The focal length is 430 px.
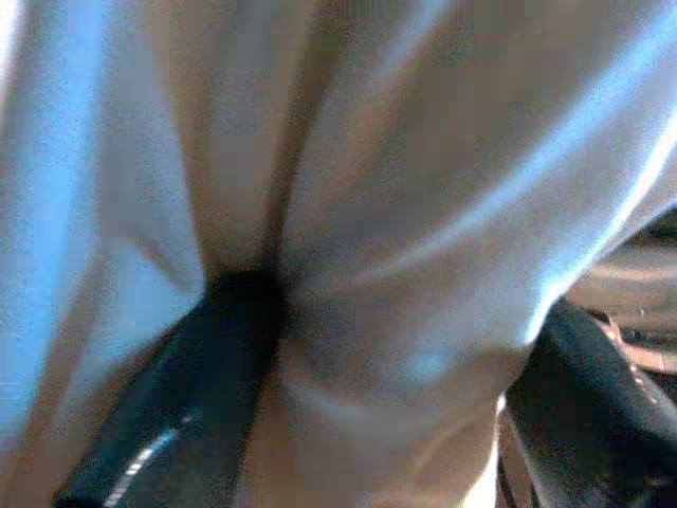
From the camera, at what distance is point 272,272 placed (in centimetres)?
8.4

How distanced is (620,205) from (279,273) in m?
0.058

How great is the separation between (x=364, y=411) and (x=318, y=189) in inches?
1.53

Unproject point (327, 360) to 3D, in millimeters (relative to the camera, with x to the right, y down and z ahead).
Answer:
(-3, 19, 78)

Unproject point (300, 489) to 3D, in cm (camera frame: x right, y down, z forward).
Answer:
(-0.8, 4.7, 8.4)

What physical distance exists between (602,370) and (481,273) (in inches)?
0.84

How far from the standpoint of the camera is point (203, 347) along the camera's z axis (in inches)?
2.54

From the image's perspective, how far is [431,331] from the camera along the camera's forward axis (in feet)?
0.215

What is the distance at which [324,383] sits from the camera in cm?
7.9

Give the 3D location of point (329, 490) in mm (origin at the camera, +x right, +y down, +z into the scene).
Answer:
(-2, 46, 83)

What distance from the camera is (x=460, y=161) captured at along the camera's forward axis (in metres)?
0.060

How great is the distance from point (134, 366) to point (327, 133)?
4.7 cm

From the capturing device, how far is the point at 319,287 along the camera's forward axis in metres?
0.077

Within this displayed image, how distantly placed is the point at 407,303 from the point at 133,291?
44 millimetres

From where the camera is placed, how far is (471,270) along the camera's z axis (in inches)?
2.43

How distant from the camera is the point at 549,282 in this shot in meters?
0.062

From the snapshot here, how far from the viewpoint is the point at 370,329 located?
0.231 feet

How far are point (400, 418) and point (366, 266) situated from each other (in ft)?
0.090
